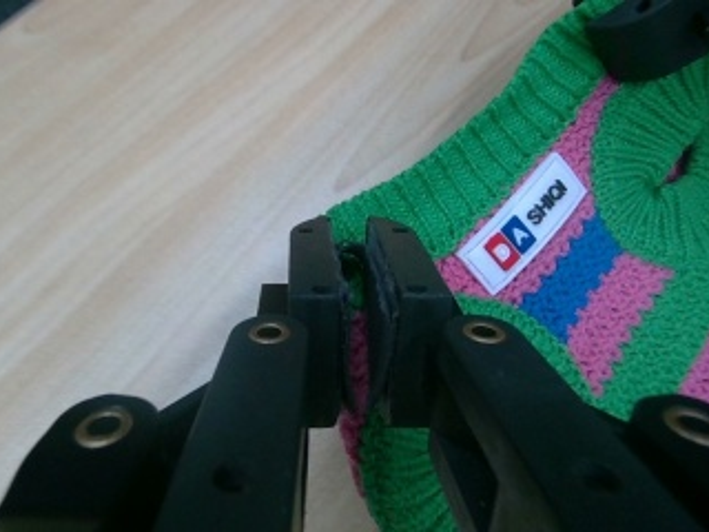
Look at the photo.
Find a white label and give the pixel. (523,222)
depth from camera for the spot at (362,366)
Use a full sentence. From the viewpoint of this photo, the spot at (362,366) is 10.2 centimetres away.
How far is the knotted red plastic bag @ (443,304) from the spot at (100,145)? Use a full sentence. I can't answer that: there isn't a knotted red plastic bag in the photo.
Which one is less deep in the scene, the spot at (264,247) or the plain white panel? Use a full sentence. I don't see any plain white panel in this image.
